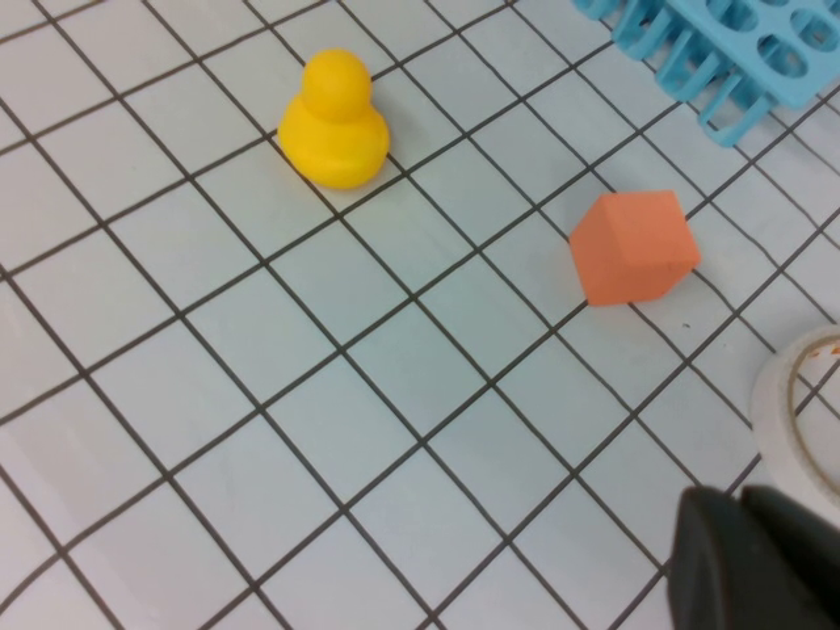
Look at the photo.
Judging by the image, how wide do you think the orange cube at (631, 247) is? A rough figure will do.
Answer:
50mm
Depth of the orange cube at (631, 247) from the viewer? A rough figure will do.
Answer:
331mm
